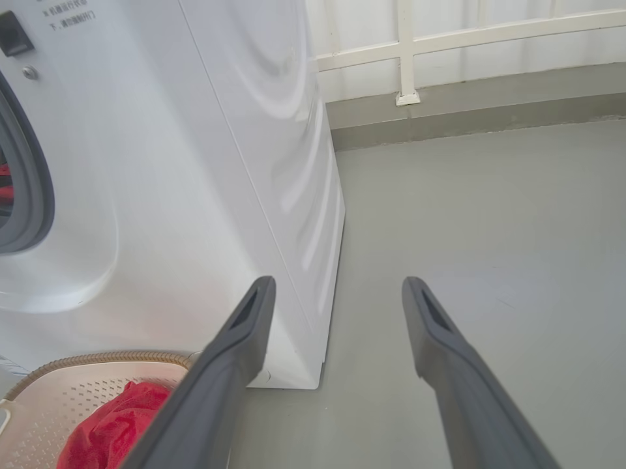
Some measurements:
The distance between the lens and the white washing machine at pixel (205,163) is 0.21 metres.
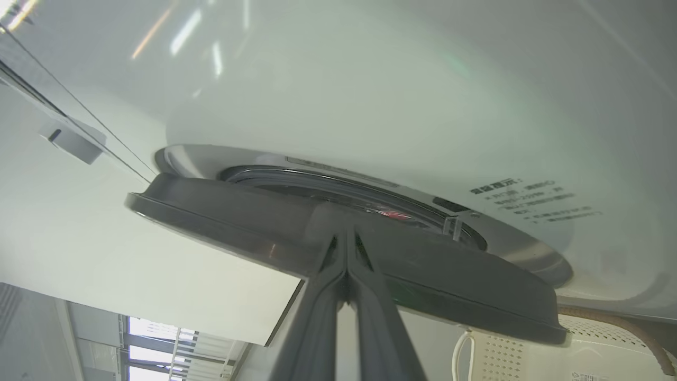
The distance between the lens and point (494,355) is 0.46 metres.
